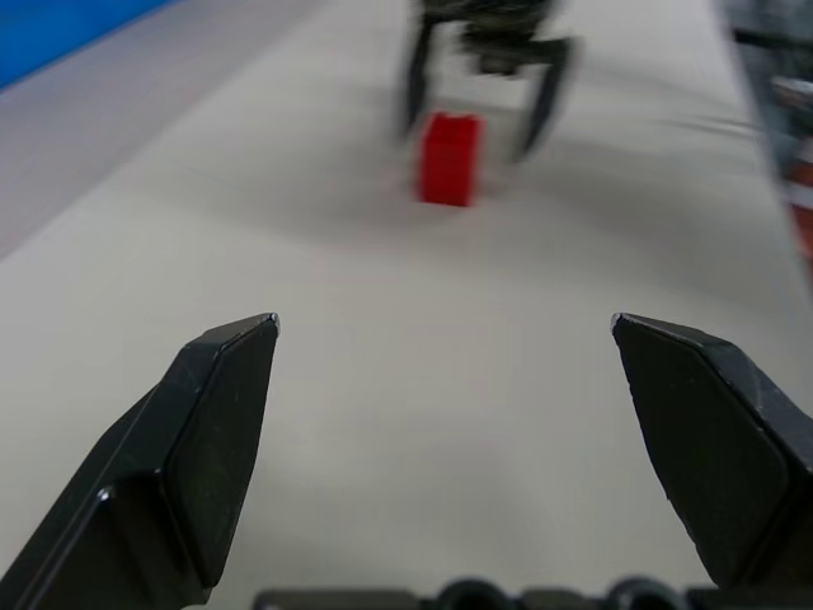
1. From this vantage point, how far off is the red cube?
The red cube sits about 26.2 centimetres away.
2. 1 centimetre of clearance, enough for the red cube? Return a boolean.
False
3. What's the span of the red cube along its longest direction?
Roughly 4.5 centimetres at its longest.
